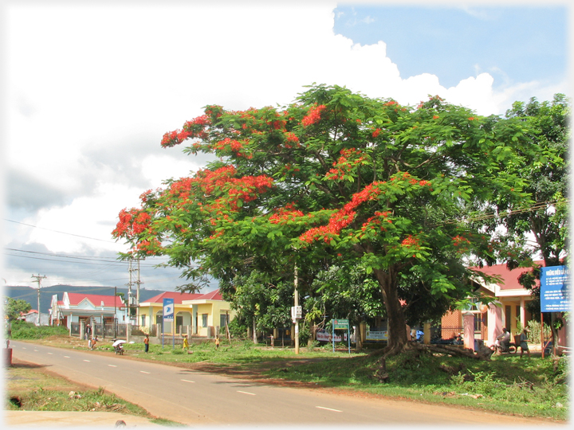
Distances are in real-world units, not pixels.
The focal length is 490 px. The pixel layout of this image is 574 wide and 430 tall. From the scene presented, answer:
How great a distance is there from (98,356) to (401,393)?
2126 centimetres

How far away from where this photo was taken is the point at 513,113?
21406 millimetres

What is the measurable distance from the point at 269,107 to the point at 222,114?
2902 millimetres

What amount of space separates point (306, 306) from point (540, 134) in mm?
16901

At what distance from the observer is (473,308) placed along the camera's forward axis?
589 inches

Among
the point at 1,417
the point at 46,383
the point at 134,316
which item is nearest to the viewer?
the point at 1,417

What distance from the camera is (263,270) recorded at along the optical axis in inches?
710

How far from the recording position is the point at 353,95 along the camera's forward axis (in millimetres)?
13281

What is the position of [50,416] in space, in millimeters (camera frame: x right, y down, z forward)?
(-4245, 3615, 8766)

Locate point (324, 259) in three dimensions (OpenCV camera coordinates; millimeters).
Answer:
(1228, 1466, 16172)

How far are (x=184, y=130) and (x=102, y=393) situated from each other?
970 cm

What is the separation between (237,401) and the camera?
11852 mm

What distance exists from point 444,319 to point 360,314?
9.06 meters

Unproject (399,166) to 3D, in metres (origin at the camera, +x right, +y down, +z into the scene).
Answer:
(3.53, -1.51, 15.29)

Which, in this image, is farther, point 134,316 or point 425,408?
point 134,316

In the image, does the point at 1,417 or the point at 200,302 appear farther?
the point at 200,302

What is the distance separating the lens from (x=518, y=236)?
21.7 m

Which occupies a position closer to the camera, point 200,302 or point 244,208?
point 244,208

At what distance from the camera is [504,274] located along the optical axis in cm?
3228

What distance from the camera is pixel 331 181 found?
14242 mm

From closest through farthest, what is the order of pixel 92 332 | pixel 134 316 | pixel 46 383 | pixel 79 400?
1. pixel 79 400
2. pixel 46 383
3. pixel 92 332
4. pixel 134 316

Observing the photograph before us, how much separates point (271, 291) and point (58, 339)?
102 ft

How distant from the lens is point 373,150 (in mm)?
14547
